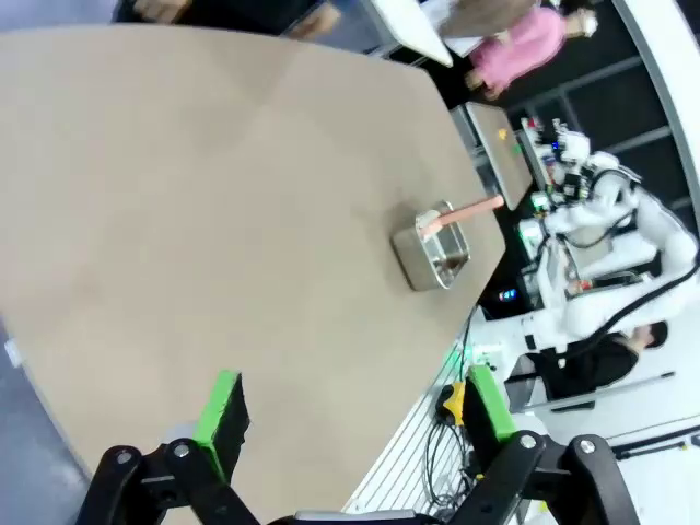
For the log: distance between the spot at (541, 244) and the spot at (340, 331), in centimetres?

191.3

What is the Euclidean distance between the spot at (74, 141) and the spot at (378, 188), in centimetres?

47.1

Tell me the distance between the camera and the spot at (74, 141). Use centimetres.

27.7

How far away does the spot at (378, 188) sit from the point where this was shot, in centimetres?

64.9

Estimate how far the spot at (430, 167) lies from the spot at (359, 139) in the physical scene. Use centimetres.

26.7

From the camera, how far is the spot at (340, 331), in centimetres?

48.0

